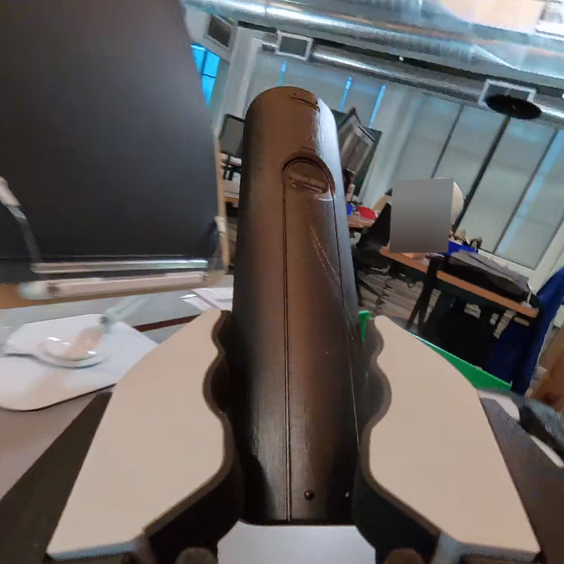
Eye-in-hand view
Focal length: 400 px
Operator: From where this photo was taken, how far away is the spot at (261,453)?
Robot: 10.1cm
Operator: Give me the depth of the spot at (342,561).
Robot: 32.8cm
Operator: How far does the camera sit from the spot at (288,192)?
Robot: 15.1cm
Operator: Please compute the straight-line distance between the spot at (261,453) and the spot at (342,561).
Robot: 31.4cm
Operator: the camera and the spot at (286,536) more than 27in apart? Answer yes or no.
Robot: No
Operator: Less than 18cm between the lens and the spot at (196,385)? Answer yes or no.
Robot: Yes
